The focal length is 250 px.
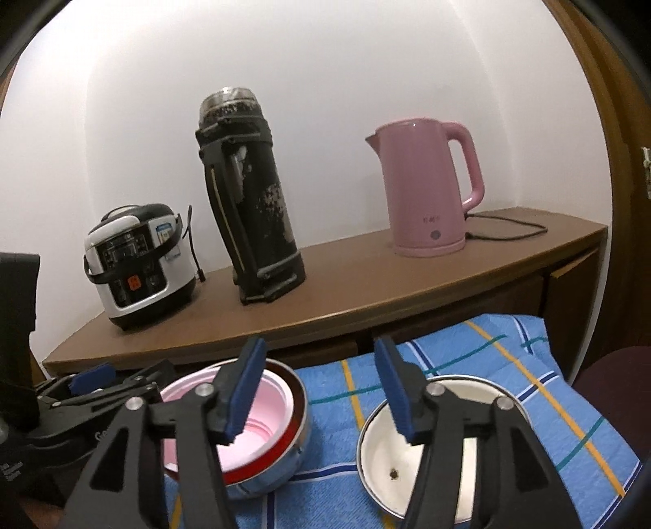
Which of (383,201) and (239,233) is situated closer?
(239,233)

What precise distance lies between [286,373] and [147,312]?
31.9cm

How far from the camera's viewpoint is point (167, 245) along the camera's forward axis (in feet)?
1.198

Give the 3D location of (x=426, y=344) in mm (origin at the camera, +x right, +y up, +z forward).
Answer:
(122, -74, 254)

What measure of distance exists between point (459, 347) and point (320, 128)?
59.0 centimetres

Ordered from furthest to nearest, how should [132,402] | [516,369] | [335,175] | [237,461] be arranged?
1. [335,175]
2. [516,369]
3. [237,461]
4. [132,402]

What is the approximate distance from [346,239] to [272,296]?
33.0 cm

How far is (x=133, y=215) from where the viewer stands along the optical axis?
1.049 ft

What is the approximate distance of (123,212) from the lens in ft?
1.050

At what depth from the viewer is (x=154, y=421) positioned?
0.063 meters

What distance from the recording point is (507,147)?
1.918ft

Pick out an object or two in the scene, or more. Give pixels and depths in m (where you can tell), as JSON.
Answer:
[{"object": "dark round seat", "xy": [618, 374]}, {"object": "white enamel bowl", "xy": [401, 451], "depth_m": 0.143}]

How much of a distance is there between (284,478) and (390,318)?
211 mm

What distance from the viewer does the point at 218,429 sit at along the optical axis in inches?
2.49

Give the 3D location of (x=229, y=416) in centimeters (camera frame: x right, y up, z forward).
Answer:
(-2.9, -4.6, 7.0)

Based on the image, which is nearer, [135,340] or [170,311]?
[135,340]

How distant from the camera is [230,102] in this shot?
0.280 metres

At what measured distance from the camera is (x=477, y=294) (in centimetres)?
29.1
